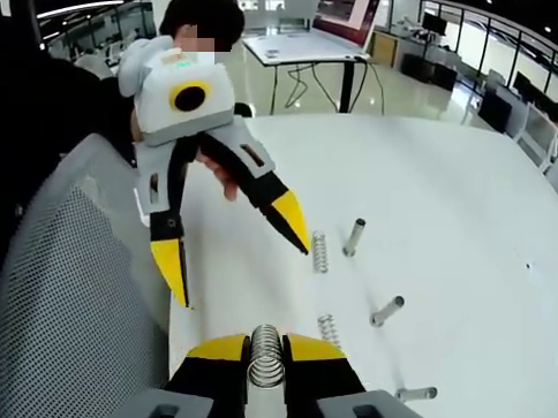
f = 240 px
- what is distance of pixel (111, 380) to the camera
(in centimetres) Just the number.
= 14.3
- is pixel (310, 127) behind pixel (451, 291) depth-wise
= Yes
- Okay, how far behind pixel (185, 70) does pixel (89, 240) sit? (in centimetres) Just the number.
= 6.1
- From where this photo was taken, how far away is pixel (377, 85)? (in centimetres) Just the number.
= 298.8
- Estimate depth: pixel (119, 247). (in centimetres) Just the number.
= 22.6
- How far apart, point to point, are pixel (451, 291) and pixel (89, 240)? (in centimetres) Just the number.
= 42.9
